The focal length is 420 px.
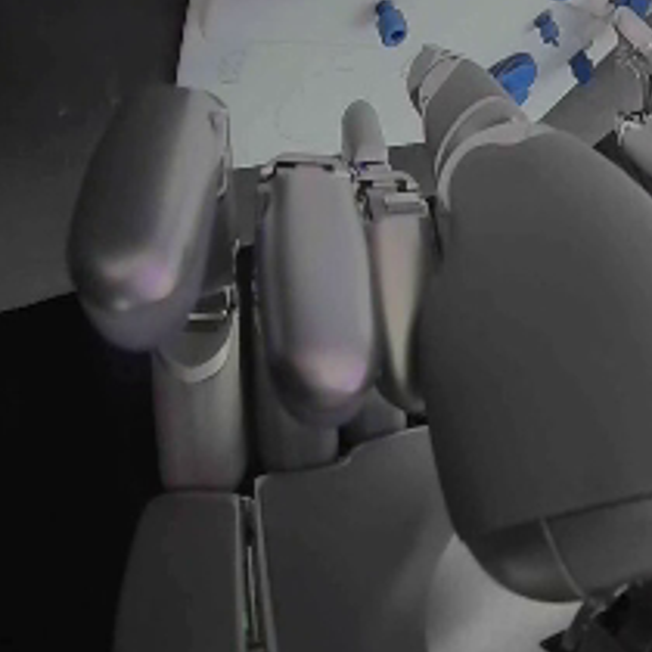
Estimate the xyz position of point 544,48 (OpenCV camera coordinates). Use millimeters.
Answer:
(169, -175, 267)

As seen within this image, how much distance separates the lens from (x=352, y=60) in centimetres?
22.1

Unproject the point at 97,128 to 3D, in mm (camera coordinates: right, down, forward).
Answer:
(-126, -73, 205)

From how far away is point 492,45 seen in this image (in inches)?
9.29

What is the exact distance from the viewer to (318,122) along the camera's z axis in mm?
265

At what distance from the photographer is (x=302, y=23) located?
0.529 ft

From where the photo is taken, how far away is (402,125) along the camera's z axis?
0.302m

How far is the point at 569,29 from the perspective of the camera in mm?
251

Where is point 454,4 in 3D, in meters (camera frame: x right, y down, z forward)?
(0.062, -0.133, 0.183)

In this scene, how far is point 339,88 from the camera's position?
0.791ft

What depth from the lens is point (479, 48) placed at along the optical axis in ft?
0.769

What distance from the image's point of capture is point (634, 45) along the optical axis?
208 millimetres
